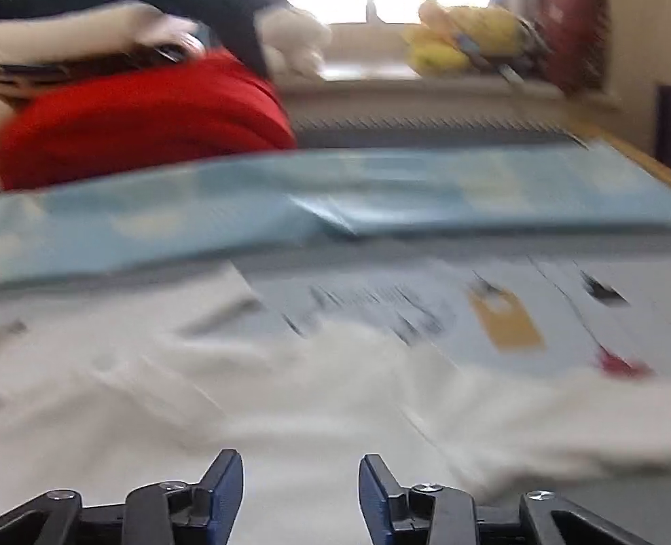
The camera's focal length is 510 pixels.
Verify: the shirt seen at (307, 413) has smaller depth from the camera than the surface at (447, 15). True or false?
True.
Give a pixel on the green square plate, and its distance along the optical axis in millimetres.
Not in view.
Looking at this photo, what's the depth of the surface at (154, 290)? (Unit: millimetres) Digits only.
668
